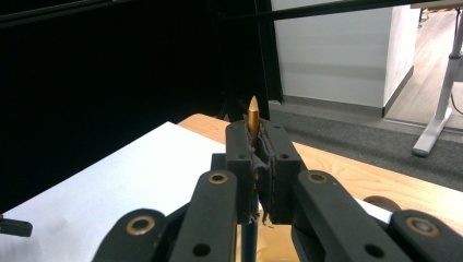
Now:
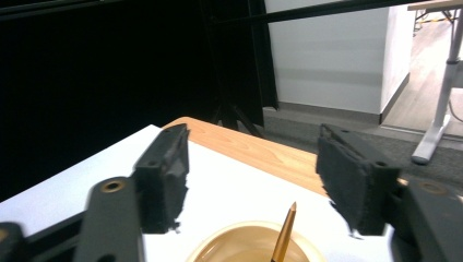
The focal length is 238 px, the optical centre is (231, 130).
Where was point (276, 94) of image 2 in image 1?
[281, 88]
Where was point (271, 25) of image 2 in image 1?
[276, 22]
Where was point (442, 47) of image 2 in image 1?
[448, 39]
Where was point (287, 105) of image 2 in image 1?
[292, 98]
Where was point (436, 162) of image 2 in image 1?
[436, 154]
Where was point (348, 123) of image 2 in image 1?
[352, 117]
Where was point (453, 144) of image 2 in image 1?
[453, 137]
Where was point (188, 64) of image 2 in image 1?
[196, 60]
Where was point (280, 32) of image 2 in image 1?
[285, 27]
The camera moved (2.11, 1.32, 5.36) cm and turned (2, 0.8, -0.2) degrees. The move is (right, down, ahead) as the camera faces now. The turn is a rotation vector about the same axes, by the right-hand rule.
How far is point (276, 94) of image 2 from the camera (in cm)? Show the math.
Match in image 1: (281, 88)
Lens distortion: small
Corrected for the turn = (281, 88) rotated by (-2, -0.8, 0.2) degrees = (277, 97)
Disparity in y = 97 − 94 = 3 px, too small to triangulate
Depth by eye ≈ 188.0 cm
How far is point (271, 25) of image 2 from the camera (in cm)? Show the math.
Match in image 1: (276, 22)
Lens distortion: small
Corrected for the turn = (276, 22) rotated by (-2, -0.8, 0.2) degrees = (272, 32)
Disparity in y = 32 − 25 = 7 px, too small to triangulate
Depth by eye ≈ 163.6 cm
